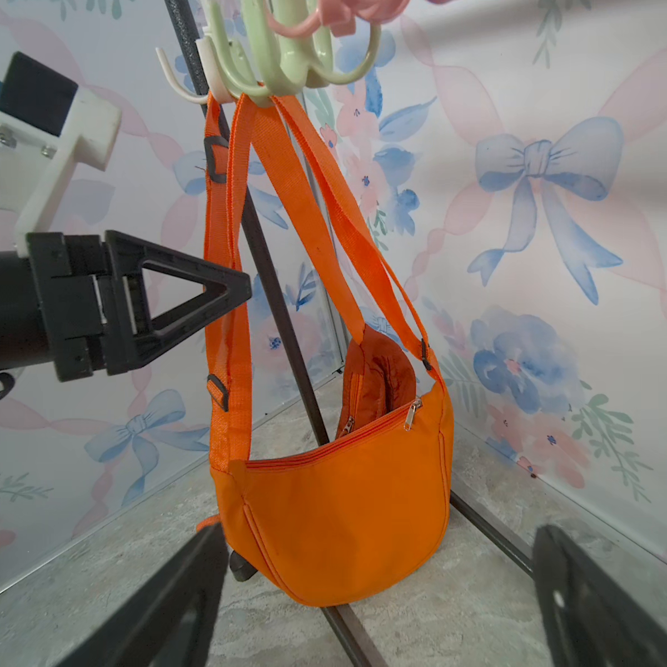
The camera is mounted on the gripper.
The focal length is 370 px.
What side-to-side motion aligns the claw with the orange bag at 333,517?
left 5.9 centimetres
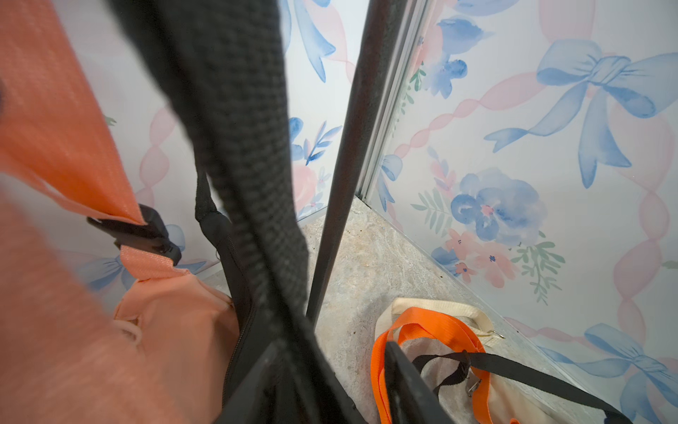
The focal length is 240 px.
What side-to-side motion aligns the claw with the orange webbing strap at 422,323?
right 13.2 centimetres
